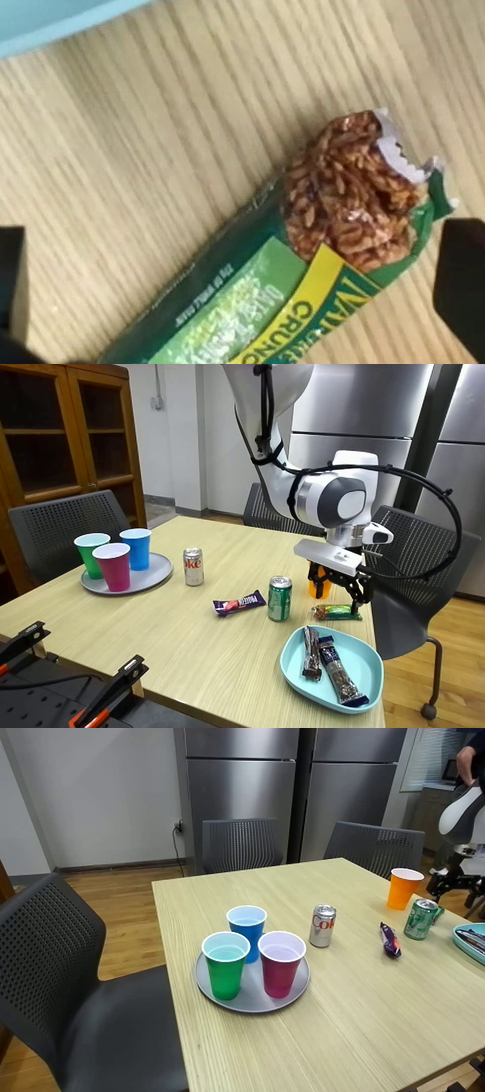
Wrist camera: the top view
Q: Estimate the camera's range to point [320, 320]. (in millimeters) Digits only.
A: 219
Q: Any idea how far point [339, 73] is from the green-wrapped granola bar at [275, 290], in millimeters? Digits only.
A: 62
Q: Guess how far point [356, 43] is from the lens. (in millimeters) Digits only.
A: 217
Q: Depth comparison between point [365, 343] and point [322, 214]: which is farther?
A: point [365, 343]
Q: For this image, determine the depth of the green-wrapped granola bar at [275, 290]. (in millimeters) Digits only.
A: 214
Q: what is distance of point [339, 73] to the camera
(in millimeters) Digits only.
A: 220
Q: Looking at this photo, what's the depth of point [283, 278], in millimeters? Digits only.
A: 213
